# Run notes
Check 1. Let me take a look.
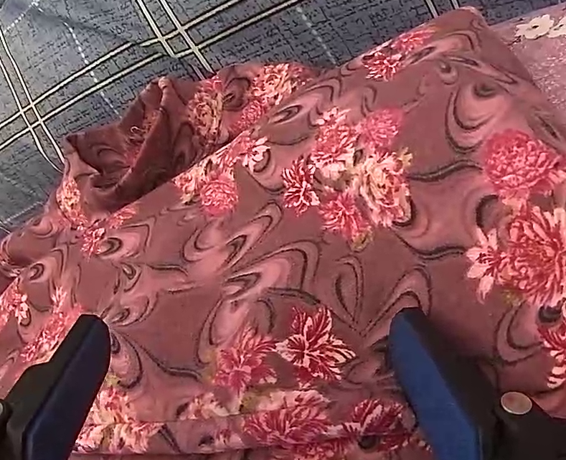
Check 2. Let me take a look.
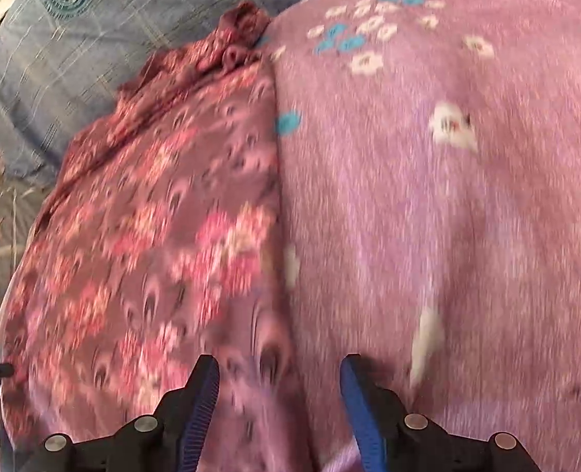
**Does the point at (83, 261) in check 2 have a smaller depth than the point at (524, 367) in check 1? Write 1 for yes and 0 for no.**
0

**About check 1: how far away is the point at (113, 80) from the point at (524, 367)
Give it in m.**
0.318

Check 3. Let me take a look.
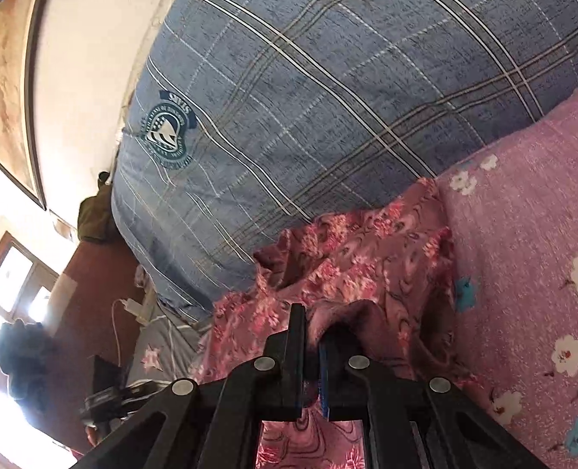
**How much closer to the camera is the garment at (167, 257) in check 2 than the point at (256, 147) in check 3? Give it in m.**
0.175

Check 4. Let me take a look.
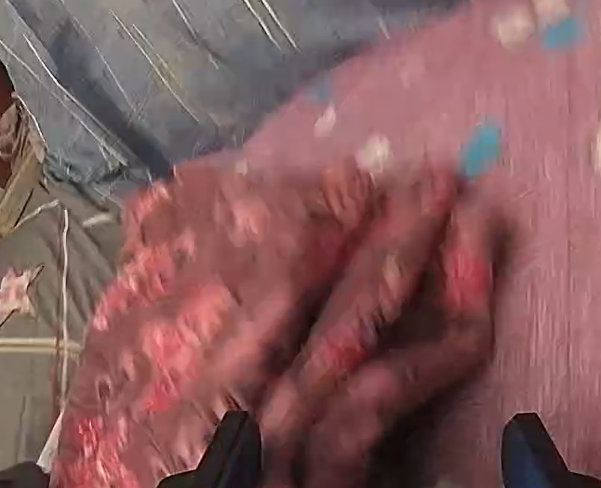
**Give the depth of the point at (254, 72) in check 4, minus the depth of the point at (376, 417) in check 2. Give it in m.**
0.443

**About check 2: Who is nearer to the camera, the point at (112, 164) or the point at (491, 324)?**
point at (491, 324)

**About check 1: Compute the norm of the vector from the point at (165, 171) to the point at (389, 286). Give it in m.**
0.179

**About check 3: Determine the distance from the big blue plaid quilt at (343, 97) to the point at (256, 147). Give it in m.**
0.137

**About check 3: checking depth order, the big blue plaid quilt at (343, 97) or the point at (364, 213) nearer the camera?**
big blue plaid quilt at (343, 97)

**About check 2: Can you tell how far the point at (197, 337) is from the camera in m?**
0.130

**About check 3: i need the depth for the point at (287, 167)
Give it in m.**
0.332

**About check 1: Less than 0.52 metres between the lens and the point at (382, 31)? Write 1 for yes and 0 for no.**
1

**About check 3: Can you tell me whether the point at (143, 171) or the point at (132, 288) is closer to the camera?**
point at (143, 171)

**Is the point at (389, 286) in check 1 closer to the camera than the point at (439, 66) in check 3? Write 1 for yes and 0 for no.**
1

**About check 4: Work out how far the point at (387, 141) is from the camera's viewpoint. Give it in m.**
0.310

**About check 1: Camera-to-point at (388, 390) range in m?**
0.109

